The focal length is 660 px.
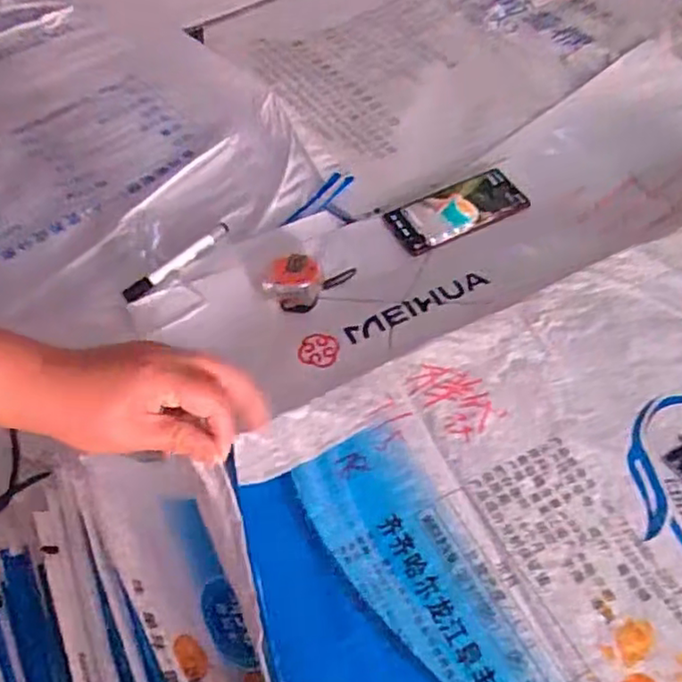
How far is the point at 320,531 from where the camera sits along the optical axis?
52.8 cm

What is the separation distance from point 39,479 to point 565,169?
0.693 metres

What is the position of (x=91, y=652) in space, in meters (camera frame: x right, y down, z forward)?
(-0.154, 0.192, 0.404)

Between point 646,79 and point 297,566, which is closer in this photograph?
point 297,566

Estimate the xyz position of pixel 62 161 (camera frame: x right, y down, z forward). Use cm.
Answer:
(-36.6, -23.6, 85.9)

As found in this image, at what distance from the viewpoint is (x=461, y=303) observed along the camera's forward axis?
71.3cm

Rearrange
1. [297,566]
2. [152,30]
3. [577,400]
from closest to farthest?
[297,566], [577,400], [152,30]

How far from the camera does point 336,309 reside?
0.712 m

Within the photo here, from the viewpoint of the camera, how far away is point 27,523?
477 mm

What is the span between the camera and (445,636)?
481mm

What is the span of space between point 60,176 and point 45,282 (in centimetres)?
16.4

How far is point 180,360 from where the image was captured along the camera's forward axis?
1.400ft

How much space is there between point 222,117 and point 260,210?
7.94 inches

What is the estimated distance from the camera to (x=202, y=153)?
877 millimetres

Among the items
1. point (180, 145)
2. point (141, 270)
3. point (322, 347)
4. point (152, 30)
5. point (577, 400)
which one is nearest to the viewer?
point (577, 400)

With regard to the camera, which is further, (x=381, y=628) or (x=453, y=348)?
(x=453, y=348)

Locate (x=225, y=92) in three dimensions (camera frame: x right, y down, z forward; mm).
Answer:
(-169, -363, 957)

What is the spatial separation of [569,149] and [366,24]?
14.43 inches

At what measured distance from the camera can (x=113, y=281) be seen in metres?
0.748

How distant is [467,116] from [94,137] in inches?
19.93

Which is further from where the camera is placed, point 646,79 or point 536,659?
point 646,79

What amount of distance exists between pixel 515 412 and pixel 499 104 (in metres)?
0.509

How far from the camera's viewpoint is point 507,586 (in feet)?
1.620
